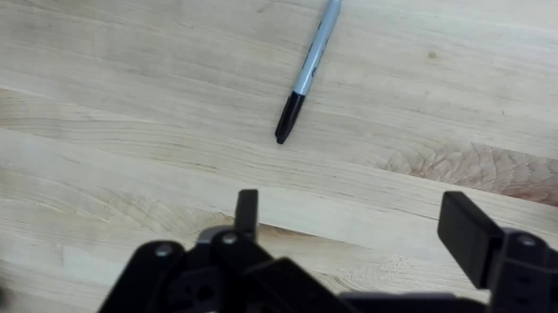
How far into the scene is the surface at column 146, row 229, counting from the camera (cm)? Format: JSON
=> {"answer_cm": 42.5}
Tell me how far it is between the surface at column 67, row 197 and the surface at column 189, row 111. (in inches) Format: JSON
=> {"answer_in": 7.0}
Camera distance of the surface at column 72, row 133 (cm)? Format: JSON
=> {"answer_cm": 40.0}
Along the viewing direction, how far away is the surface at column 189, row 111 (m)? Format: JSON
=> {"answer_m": 0.375}
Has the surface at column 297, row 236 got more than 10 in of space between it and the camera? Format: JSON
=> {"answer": true}
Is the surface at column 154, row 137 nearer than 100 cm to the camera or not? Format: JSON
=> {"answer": true}
